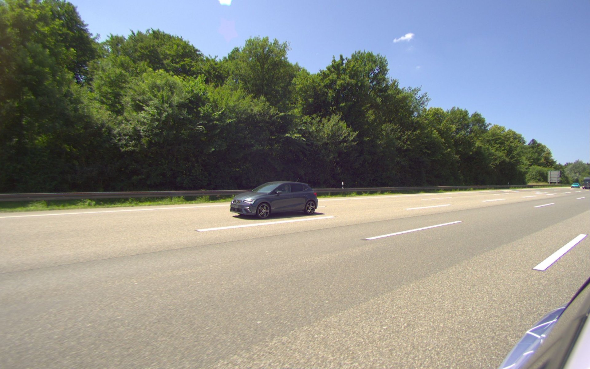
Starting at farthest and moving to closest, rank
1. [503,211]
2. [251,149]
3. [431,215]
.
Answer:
[251,149], [503,211], [431,215]

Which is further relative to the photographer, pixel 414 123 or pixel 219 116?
pixel 414 123

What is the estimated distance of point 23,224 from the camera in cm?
978

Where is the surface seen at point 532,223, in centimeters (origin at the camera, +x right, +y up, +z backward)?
(892, -150, -1126)

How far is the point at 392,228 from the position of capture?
9.70 meters

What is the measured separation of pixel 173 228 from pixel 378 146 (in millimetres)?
35407

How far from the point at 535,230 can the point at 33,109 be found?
2462cm

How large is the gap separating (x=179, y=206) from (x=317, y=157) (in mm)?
19855

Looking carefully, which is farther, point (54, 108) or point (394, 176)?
point (394, 176)

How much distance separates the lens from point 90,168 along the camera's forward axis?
66.2ft

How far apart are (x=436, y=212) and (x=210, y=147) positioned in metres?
16.5

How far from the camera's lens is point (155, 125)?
21.6 meters

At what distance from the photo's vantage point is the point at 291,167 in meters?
31.2

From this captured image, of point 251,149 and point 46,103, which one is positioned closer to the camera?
point 46,103

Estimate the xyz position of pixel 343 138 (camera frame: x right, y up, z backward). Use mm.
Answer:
(5863, 4522, -33899)

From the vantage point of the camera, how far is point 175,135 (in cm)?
2357

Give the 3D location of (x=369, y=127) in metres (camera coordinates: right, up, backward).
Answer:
(10.35, 6.76, -40.38)

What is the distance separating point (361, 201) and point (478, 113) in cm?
5391

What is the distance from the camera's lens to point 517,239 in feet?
26.4

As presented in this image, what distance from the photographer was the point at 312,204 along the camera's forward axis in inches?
536

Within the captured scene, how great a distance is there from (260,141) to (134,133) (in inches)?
411

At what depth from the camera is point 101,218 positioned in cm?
1139

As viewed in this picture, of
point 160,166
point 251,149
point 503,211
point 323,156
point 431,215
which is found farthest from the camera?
point 323,156
